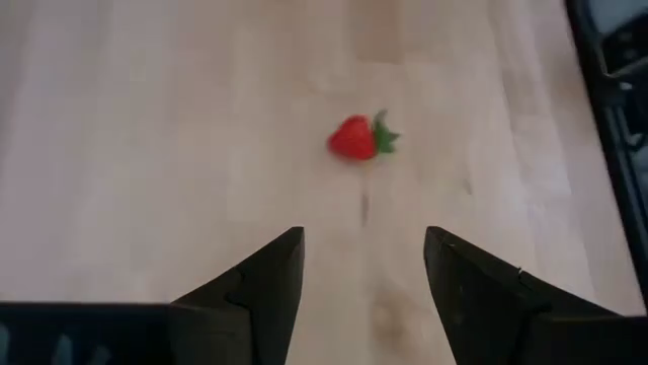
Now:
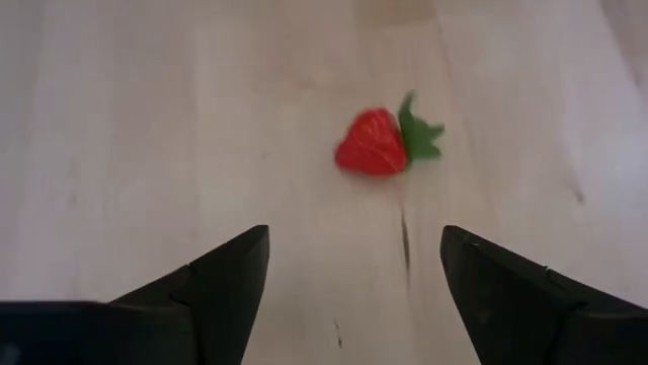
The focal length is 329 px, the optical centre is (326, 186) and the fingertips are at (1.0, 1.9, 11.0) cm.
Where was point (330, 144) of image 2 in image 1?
[325, 134]
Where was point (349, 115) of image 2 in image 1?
[341, 116]
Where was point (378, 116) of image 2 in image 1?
[361, 121]
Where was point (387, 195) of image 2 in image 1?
[357, 174]
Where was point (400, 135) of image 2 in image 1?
[373, 135]
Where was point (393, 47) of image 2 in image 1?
[374, 74]
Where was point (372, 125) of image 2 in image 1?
[356, 126]
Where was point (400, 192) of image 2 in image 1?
[365, 172]
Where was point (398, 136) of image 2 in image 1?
[371, 136]
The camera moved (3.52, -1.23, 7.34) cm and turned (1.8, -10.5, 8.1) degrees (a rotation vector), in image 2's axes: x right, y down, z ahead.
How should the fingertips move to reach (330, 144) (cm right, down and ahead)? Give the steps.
Match in image 1: (325, 134)
Lens distortion: small
Without the rotation = (325, 134) rotated by (-1.8, 10.5, -8.1) degrees = (379, 140)
Parallax in x = 379 - 330 = 49 px
Pixels from centre = 379 - 326 = 53 px
Depth = (focal length * move right - pixels from centre * move ahead) / parallax = (329 * 3.52 - 53 * 7.34) / 49 = (1158.08 - 389.02) / 49 = 769.06 / 49 = 15.7 cm
Right of the camera = (x - centre x) * depth / focal length = (330 - 326) * 15.7 / 329 = 0.2 cm
Down from the camera = (y - centre y) * depth / focal length = (144 - 186) * 15.7 / 329 = -2.0 cm
Offset = (right, down, depth) - fingertips = (0.2, -2.0, 15.7) - (1.0, 1.9, 11.0) = (-0.8, -3.9, 4.7) cm
Between the fingers? no
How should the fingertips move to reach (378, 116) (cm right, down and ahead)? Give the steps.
Match in image 1: (361, 121)
Lens distortion: small
Without the rotation = (361, 121) rotated by (-1.8, 10.5, -8.1) degrees = (414, 121)
Parallax in x = 414 - 378 = 36 px
Pixels from centre = 414 - 326 = 88 px
Depth = (focal length * move right - pixels from centre * move ahead) / parallax = (329 * 3.52 - 88 * 7.34) / 36 = (1158.08 - 645.92) / 36 = 512.16 / 36 = 14.2 cm
Right of the camera = (x - centre x) * depth / focal length = (378 - 326) * 14.2 / 329 = 2.2 cm
Down from the camera = (y - centre y) * depth / focal length = (116 - 186) * 14.2 / 329 = -3.0 cm
Offset = (right, down, depth) - fingertips = (2.2, -3.0, 14.2) - (1.0, 1.9, 11.0) = (1.2, -4.9, 3.2) cm
Between the fingers? no
